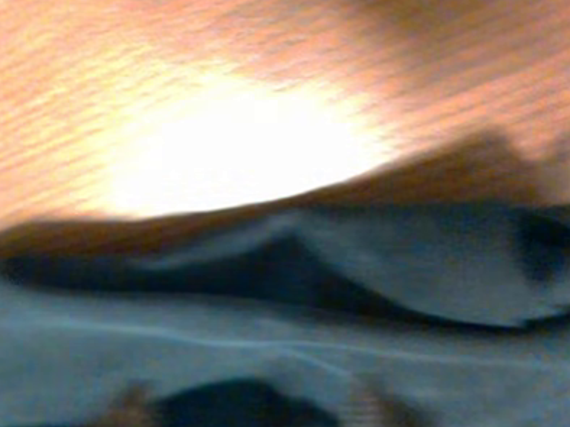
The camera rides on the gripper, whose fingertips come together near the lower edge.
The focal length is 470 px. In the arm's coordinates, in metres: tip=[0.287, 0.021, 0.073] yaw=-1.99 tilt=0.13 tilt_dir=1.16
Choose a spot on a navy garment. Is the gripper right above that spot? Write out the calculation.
Navy garment: at (423, 297)
Going straight down, the gripper lands at: (280, 251)
Error right in the picture ≈ 0.048 m
Error up in the picture ≈ -0.010 m
Picture right, in the arm's axes = (cos(yaw), sin(yaw)) = (cos(-1.99), sin(-1.99)) = (-0.407, -0.913)
Picture up, in the arm's axes = (-sin(yaw), cos(yaw)) = (0.913, -0.407)
Move = error right × picture right + error up × picture up = 0.048 × (-0.407, -0.913) + (-0.010) × (0.913, -0.407) = (-0.029, -0.040) m
Goal = tip + move = (0.287, 0.021) + (-0.029, -0.040) = (0.258, -0.019) m
Distance to move = √((-0.029)² + (-0.040)²) = 0.049 m
Lined up (within 0.02 m)? 0.049 ≥ 0.02, so no
